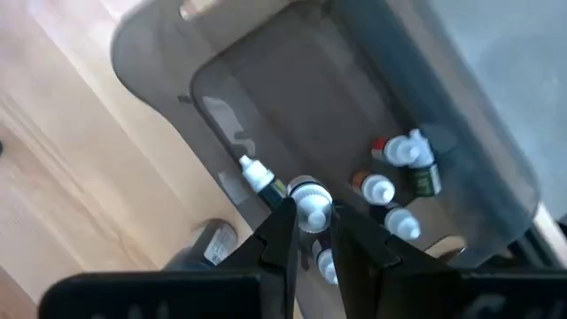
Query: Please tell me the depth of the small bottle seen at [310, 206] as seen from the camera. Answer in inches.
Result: The small bottle seen at [310, 206] has a depth from the camera of 4.0 in.
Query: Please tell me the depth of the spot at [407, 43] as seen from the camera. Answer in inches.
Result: The spot at [407, 43] has a depth from the camera of 7.6 in.
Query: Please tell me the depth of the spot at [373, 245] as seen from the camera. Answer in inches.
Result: The spot at [373, 245] has a depth from the camera of 2.7 in.
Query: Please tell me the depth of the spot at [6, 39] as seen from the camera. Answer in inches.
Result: The spot at [6, 39] has a depth from the camera of 7.8 in.
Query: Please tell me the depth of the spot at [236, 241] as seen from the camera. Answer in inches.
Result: The spot at [236, 241] has a depth from the camera of 8.4 in.
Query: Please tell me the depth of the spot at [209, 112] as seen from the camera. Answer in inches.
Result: The spot at [209, 112] has a depth from the camera of 8.2 in.
